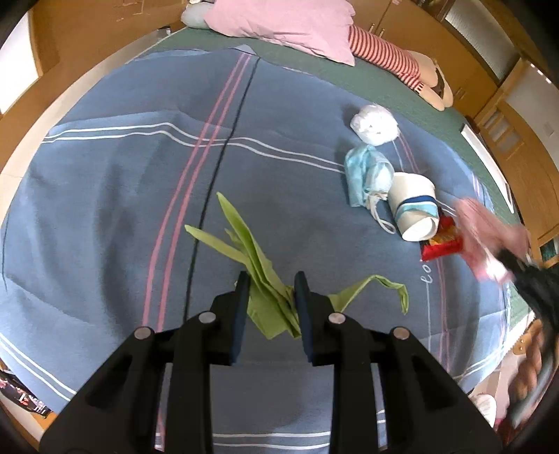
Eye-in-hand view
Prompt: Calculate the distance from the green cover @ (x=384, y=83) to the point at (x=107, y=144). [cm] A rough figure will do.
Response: 80

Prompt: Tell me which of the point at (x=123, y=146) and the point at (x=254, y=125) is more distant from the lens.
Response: point at (x=254, y=125)

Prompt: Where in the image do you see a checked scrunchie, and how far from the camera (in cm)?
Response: not in the image

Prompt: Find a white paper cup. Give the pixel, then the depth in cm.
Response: (x=413, y=206), 23 cm

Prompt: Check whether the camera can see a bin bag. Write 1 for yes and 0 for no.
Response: 0

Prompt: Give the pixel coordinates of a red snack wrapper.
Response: (x=442, y=242)

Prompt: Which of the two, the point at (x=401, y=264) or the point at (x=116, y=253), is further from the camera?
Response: point at (x=401, y=264)

